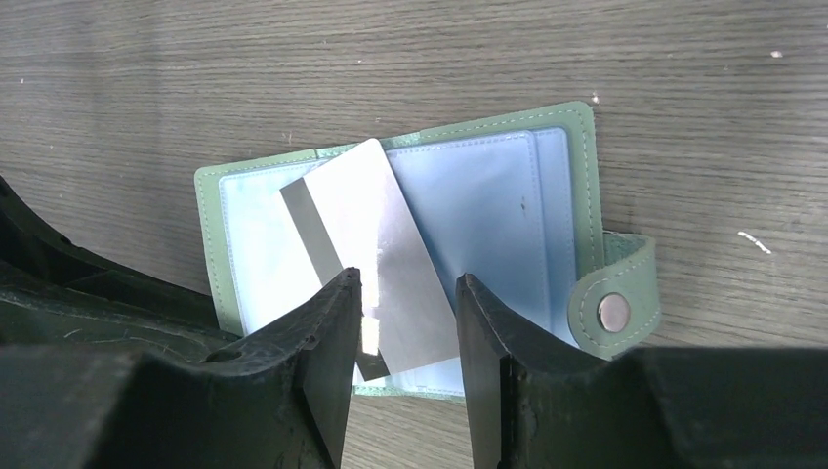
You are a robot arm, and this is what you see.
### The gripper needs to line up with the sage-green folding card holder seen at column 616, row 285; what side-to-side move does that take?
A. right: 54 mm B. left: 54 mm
A. right: 54 mm

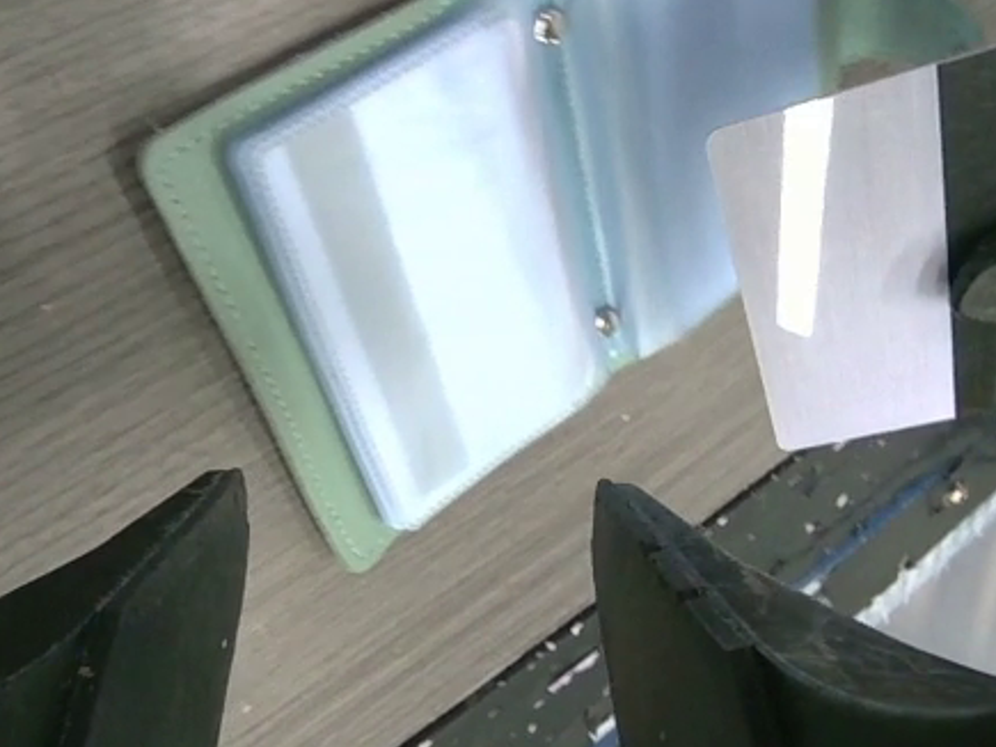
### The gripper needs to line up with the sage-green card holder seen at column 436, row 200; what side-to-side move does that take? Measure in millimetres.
Right: 4 mm.

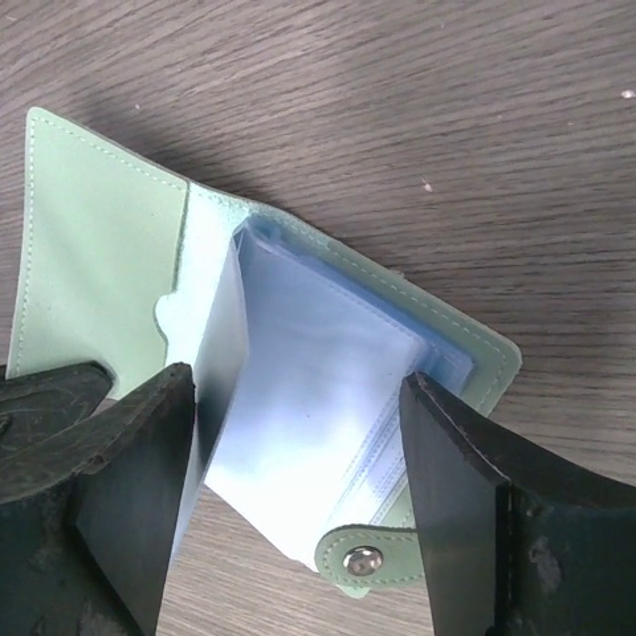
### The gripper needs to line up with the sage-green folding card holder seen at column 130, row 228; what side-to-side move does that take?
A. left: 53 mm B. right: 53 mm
A. left: 53 mm

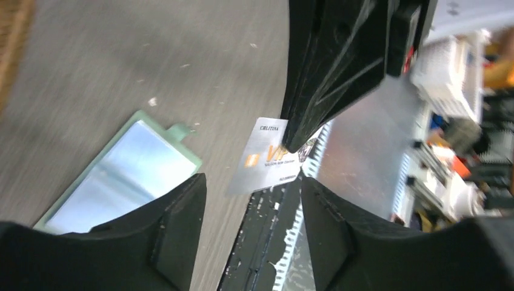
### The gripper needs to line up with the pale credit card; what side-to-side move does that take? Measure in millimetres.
Right: 11 mm.

